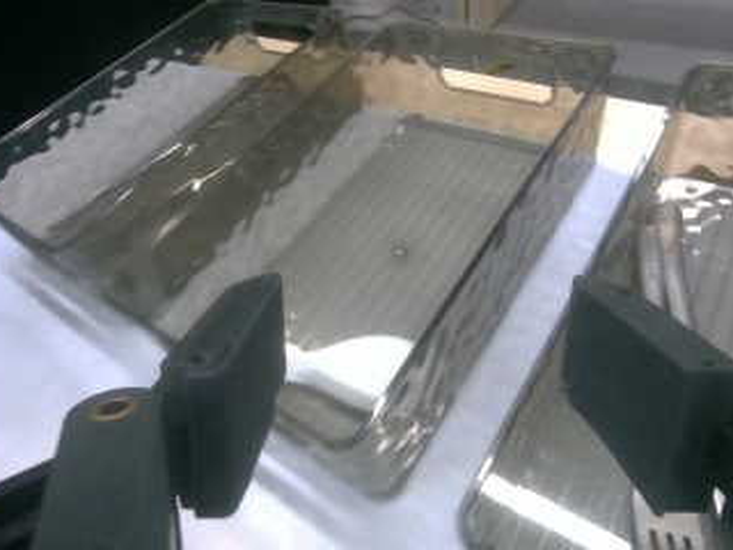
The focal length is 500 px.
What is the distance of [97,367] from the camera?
307mm

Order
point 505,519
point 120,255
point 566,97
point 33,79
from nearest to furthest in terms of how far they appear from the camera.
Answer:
point 505,519 < point 120,255 < point 566,97 < point 33,79

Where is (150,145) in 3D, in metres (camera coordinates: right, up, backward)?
(-0.190, 0.114, -0.442)

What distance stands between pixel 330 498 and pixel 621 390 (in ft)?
0.596

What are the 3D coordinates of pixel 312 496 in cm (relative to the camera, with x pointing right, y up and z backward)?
(-2.5, -10.3, -23.2)

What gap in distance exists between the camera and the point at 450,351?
0.213m

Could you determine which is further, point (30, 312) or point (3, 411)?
point (30, 312)

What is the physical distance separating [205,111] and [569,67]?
328 millimetres

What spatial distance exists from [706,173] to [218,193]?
0.936 ft

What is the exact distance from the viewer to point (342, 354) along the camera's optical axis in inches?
9.96

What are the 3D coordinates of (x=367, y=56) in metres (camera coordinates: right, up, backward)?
(0.001, 0.149, -0.339)

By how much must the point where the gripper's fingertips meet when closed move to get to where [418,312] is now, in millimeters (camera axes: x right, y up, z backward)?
(17, -15, -168)

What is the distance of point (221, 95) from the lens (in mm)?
482

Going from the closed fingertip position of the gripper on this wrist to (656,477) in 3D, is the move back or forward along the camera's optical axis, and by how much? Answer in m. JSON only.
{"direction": "back", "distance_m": 0.040}

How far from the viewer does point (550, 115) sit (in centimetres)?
32.8

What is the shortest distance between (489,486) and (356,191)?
0.789 ft

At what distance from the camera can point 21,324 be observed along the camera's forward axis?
1.131 ft

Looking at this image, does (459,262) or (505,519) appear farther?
(459,262)

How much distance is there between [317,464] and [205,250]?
130mm

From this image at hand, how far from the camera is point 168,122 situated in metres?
0.450

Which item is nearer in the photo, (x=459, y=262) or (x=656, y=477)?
(x=656, y=477)

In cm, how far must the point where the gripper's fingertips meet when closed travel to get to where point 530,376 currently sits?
7.4

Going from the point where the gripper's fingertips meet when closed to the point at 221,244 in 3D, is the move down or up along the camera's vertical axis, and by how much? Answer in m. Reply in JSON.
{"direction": "up", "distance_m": 0.024}

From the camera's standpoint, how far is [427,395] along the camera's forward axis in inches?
8.17

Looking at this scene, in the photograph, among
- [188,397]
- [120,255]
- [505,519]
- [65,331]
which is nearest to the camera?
[188,397]

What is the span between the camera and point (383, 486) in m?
0.212

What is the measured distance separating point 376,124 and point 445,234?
0.112 meters
